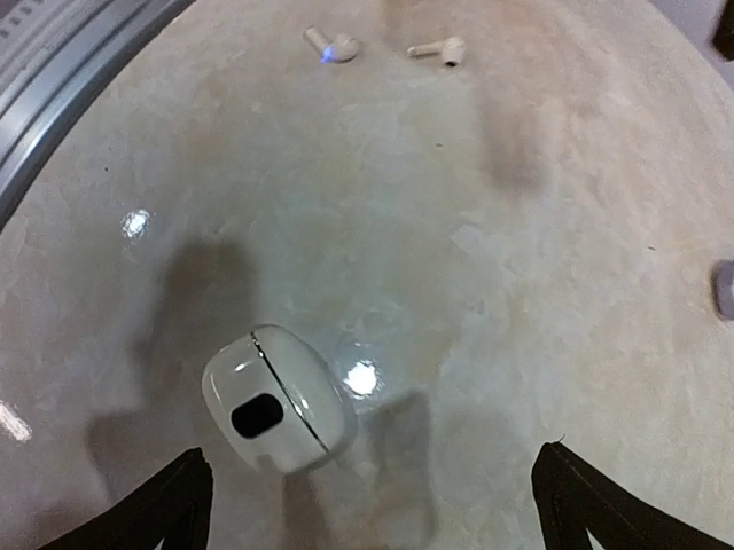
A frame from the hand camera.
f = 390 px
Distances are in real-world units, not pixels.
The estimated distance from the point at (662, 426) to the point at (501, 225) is 17.1 centimetres.
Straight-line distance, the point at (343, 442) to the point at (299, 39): 20.0 centimetres.
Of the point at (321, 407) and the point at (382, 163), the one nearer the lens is the point at (321, 407).
